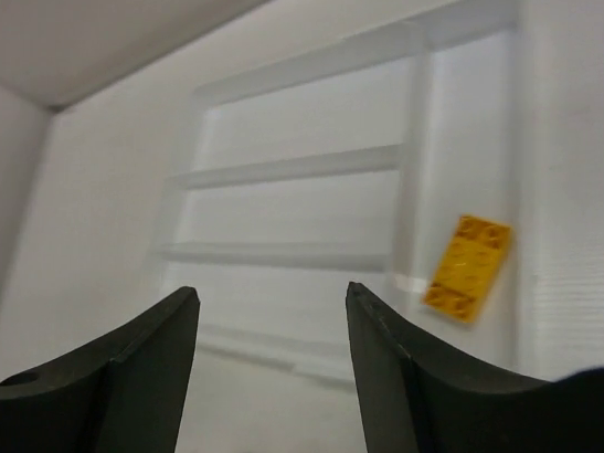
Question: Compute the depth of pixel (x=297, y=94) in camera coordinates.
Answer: Pixel (x=297, y=94) sits about 444 millimeters away.

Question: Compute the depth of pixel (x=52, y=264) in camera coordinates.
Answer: Pixel (x=52, y=264) sits about 638 millimeters away.

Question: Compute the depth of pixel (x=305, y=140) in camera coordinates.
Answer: Pixel (x=305, y=140) sits about 414 millimeters away.

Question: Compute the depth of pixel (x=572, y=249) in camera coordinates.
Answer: Pixel (x=572, y=249) sits about 261 millimeters away.

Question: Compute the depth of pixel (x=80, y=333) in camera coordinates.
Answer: Pixel (x=80, y=333) sits about 533 millimeters away.

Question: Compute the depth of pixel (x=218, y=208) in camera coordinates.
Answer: Pixel (x=218, y=208) sits about 456 millimeters away.

